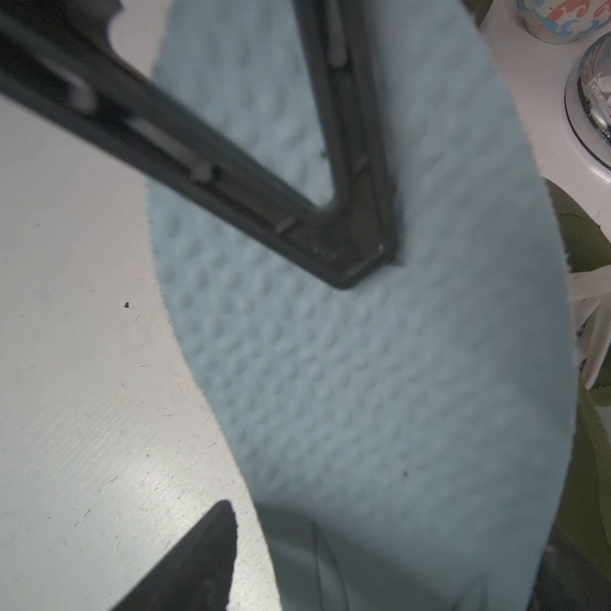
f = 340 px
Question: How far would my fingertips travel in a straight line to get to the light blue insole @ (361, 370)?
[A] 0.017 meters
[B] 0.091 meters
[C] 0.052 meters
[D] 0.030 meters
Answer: C

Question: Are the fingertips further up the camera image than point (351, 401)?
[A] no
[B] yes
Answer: A

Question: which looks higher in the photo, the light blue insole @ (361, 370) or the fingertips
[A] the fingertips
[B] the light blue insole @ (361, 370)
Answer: B

